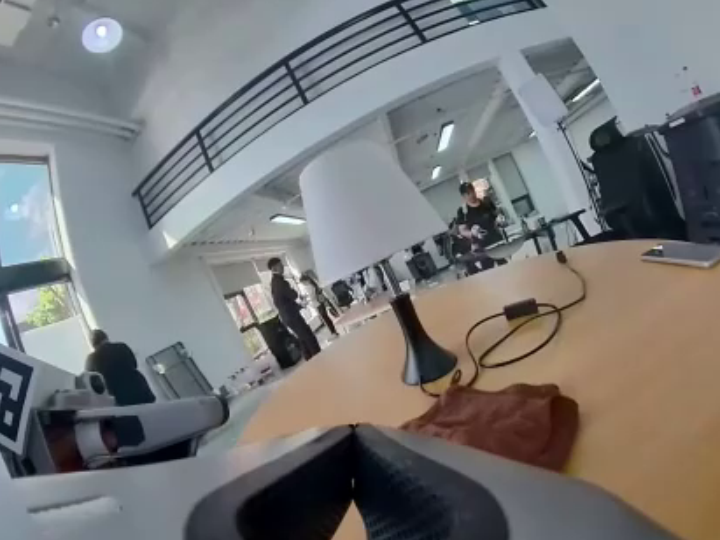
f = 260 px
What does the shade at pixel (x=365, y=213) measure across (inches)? About 5.8 inches.
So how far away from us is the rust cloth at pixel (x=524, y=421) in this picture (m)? About 0.194 metres.
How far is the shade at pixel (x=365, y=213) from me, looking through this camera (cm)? Somewhere near 31.2 centimetres.
